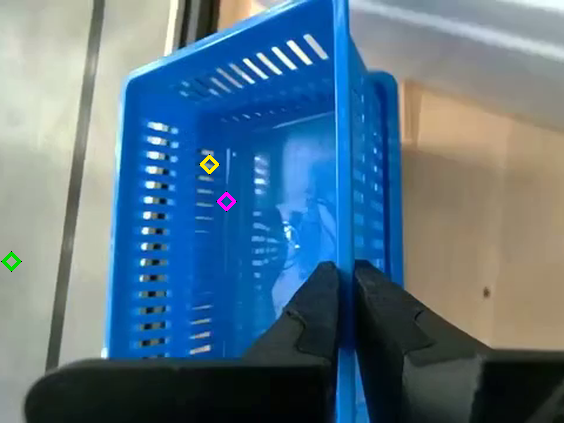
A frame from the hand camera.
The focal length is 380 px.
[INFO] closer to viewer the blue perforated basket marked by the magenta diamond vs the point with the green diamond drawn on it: The blue perforated basket marked by the magenta diamond
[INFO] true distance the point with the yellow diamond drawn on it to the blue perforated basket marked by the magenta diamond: 2.1 centimetres
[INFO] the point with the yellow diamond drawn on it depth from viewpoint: 20.5 centimetres
